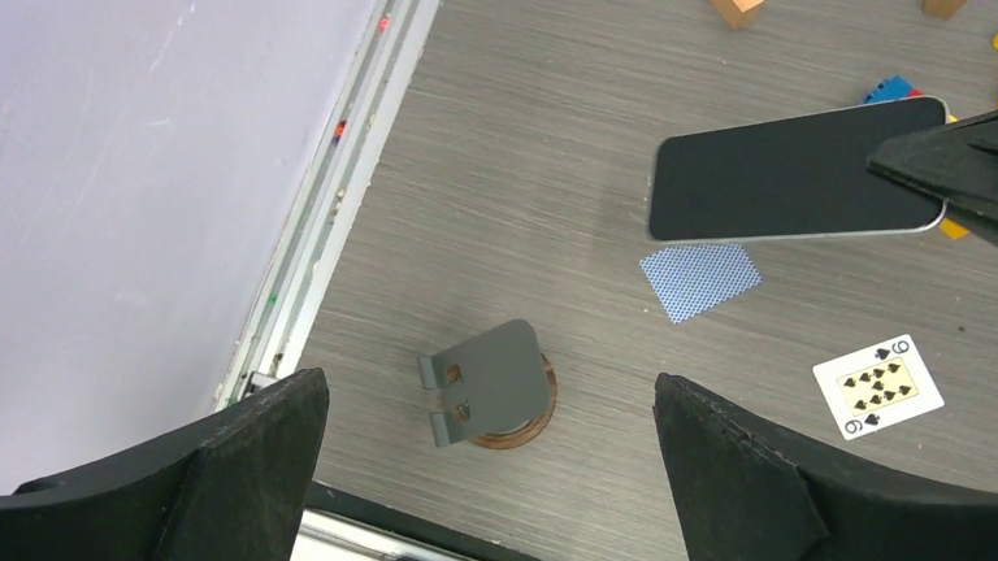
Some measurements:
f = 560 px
Give your best guess for how wide the card located at (879, 390) is. Reply in plain English.
Answer:
8.7 cm
What distance separates the card located at (879, 390) from the camera? Reply in plain English.
Answer:
Depth: 45.2 cm.
Could you estimate how far the black phone located at (764, 181) is from the camera? Reply in plain English.
Answer:
Maybe 30.7 cm.
